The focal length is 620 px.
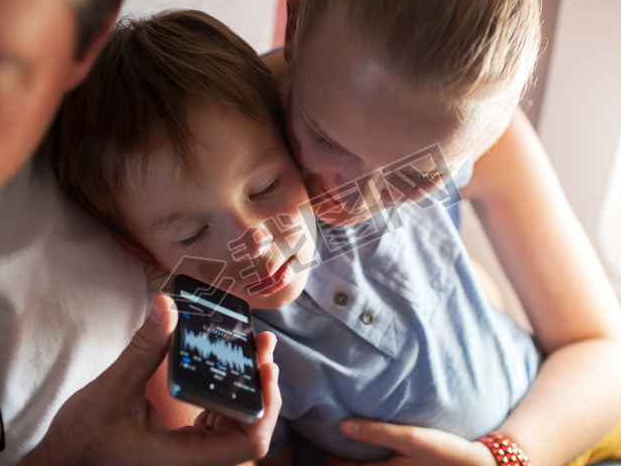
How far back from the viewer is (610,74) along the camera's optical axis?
42.0 inches

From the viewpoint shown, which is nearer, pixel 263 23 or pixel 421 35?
pixel 421 35

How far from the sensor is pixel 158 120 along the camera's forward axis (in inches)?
21.5

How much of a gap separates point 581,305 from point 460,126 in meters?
0.46

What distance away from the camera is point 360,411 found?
0.71 metres

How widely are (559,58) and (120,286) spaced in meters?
0.90

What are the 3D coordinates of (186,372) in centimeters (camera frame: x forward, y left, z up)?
(46, 9, -10)

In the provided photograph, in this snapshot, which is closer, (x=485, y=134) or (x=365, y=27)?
(x=365, y=27)

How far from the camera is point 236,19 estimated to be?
37.8 inches

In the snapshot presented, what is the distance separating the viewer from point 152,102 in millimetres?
547

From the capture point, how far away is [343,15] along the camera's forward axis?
51cm

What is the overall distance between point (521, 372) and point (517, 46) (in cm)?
48

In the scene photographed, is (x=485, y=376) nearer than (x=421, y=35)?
No

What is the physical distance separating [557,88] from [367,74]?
0.78m

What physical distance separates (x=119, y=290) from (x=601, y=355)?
63cm

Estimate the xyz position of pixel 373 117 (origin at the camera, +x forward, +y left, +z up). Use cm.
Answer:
(51, -5, 9)

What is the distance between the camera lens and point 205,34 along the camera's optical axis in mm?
626

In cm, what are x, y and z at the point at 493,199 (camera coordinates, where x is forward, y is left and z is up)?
(88, -26, 5)

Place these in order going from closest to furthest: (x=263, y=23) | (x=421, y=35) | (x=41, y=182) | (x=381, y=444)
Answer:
(x=421, y=35)
(x=41, y=182)
(x=381, y=444)
(x=263, y=23)

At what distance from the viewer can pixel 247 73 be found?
611mm

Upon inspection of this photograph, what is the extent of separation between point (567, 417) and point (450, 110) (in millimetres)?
483

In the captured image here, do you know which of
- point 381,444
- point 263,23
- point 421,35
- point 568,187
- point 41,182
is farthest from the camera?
point 568,187

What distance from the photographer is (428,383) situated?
2.33ft
